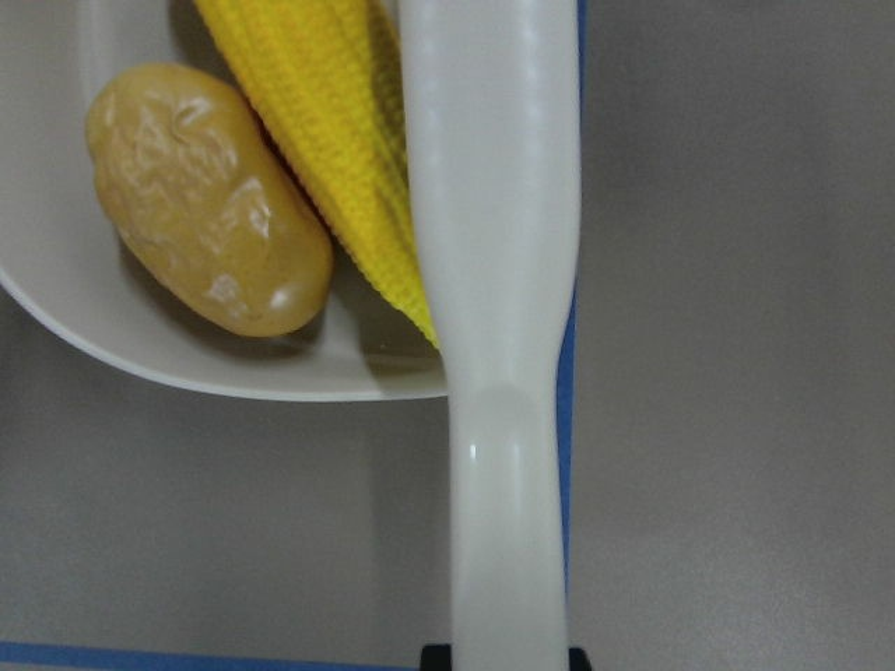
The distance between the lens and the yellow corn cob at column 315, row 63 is 18.5 cm.
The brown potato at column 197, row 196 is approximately 5.3 cm in width.
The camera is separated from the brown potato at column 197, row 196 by 19.0 cm.
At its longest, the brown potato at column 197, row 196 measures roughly 9.1 cm.
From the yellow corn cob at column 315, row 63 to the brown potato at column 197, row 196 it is 5.1 cm.
